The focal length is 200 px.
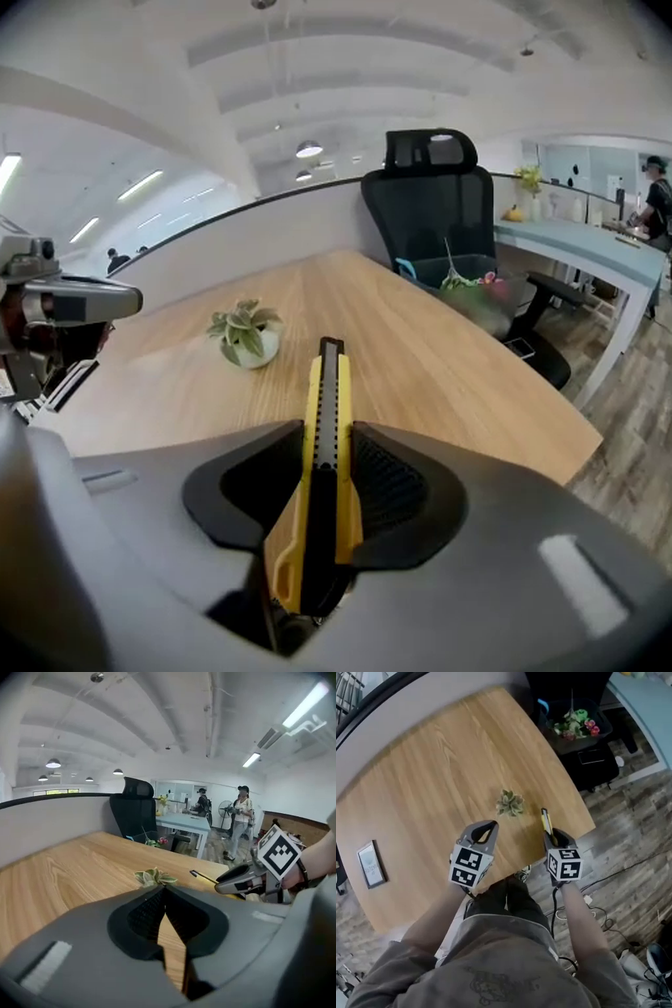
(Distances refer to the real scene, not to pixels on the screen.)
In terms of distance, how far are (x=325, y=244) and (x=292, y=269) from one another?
0.20 meters

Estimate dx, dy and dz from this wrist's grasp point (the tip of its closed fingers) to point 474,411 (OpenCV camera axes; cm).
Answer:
(12.6, 1.3, 3.5)

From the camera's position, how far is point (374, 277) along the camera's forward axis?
420mm

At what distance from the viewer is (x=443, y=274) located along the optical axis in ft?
2.06

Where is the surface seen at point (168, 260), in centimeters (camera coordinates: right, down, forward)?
(-67.0, -30.0, 62.2)

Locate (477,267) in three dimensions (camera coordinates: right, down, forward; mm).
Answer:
(520, -250, 622)

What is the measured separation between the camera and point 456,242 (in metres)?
0.62

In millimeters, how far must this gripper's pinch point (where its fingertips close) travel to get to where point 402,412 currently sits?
87

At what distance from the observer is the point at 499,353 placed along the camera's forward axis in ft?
0.60

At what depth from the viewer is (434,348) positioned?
21.4 cm

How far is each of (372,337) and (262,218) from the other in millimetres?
655

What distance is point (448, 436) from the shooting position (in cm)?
13.5

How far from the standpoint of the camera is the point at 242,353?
0.23m

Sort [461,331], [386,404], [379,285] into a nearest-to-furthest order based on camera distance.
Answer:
[386,404] < [461,331] < [379,285]

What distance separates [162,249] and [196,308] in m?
0.36

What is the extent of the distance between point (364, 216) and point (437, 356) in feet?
2.27

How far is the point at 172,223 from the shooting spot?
396.9cm

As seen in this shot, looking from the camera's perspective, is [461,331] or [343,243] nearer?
[461,331]

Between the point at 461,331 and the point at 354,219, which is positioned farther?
the point at 354,219

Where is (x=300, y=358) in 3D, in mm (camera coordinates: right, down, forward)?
(-45, 28, 252)

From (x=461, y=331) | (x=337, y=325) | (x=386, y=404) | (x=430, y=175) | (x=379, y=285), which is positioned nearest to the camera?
(x=386, y=404)

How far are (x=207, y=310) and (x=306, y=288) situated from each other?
29.6 cm

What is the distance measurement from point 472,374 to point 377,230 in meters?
0.72

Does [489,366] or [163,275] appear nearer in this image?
[489,366]

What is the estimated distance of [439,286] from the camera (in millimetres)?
638

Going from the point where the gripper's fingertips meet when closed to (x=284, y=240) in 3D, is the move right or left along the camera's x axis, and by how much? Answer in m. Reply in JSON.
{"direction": "left", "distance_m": 0.184}
